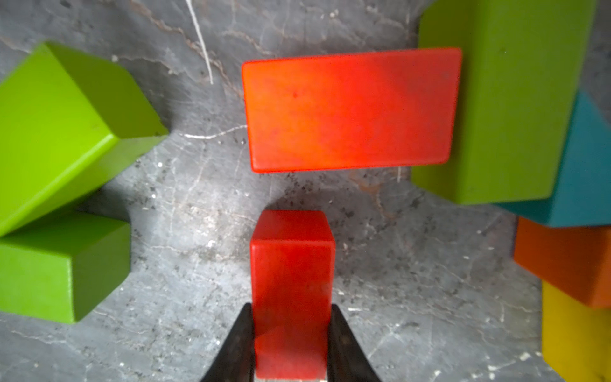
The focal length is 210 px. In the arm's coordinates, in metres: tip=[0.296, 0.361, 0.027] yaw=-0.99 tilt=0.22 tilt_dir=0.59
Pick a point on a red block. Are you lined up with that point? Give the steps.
Red block: pixel (291, 242)
Going straight down, the gripper lands at: (298, 313)
Error right in the image: about -0.003 m
Error up in the image: about 0.039 m
Image right, in the arm's axes = (cos(yaw), sin(yaw)) = (cos(-0.99), sin(-0.99)) = (0.549, -0.836)
Image up, in the arm's axes = (-sin(yaw), cos(yaw)) = (0.836, 0.549)
Move = error right * image right + error up * image up = -0.003 * (0.549, -0.836) + 0.039 * (0.836, 0.549) = (0.031, 0.024) m
New position = tip + move = (0.296, 0.361) + (0.031, 0.024) = (0.327, 0.385) m
Length of the move = sqrt(0.031^2 + 0.024^2) = 0.039 m
Lined up (within 0.02 m)? 0.039 >= 0.02, so no
